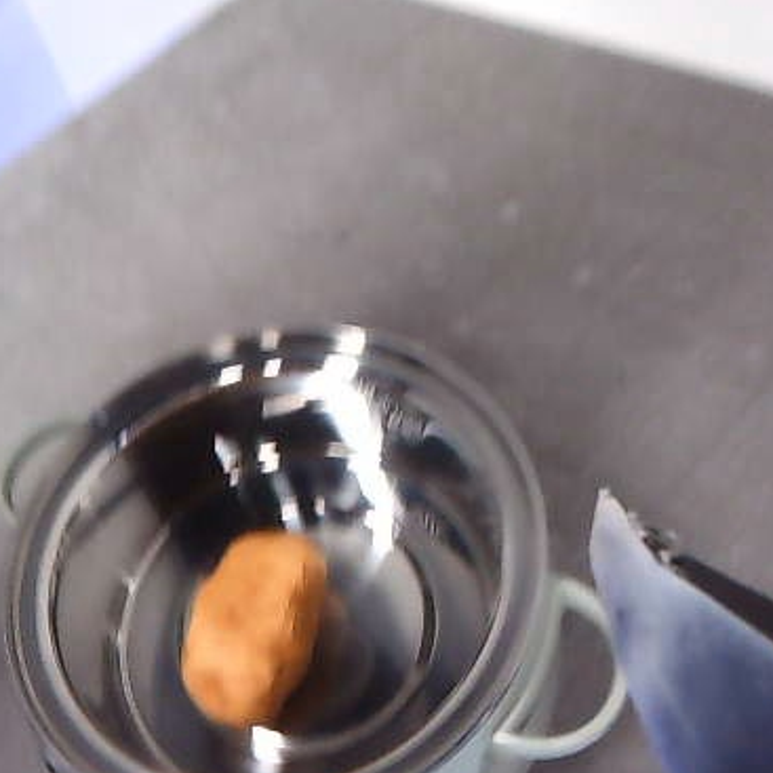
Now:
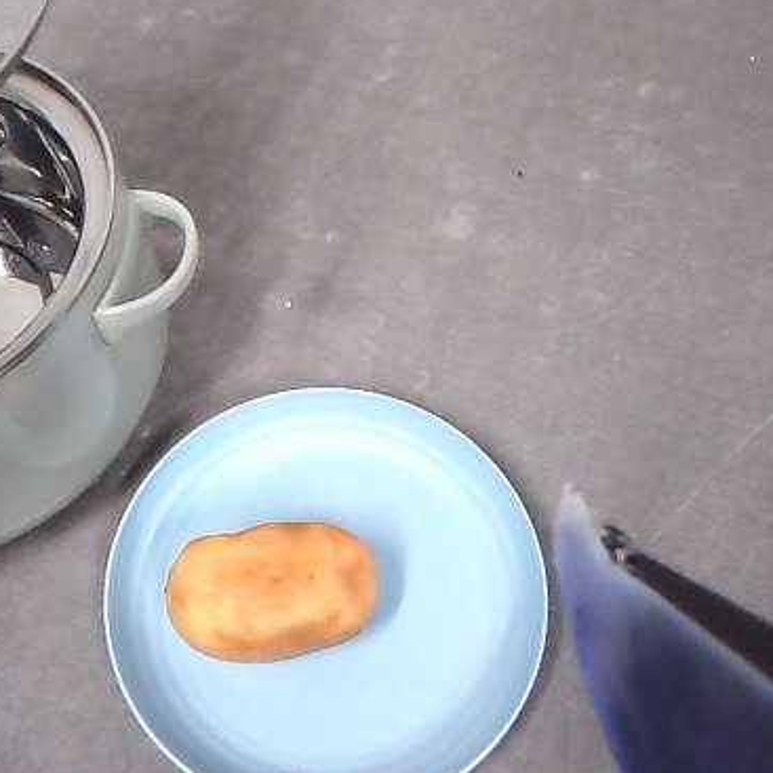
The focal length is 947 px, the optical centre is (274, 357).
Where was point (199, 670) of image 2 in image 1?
out of view
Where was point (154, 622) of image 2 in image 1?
out of view
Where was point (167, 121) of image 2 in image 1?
[590, 400]
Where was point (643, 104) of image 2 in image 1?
out of view
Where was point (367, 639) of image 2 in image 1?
out of view
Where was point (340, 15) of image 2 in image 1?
out of view
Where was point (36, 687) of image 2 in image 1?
out of view
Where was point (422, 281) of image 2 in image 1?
out of view
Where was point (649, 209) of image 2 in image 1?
out of view
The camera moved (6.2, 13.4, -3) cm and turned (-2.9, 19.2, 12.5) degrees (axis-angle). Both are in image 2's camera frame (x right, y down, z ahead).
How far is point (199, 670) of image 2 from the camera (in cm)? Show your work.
Same point in image 1: out of view, so can't triangulate
Estimated depth: about 43.1 cm
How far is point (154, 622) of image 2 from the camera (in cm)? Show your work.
Same point in image 1: out of view, so can't triangulate
Estimated depth: about 44.2 cm
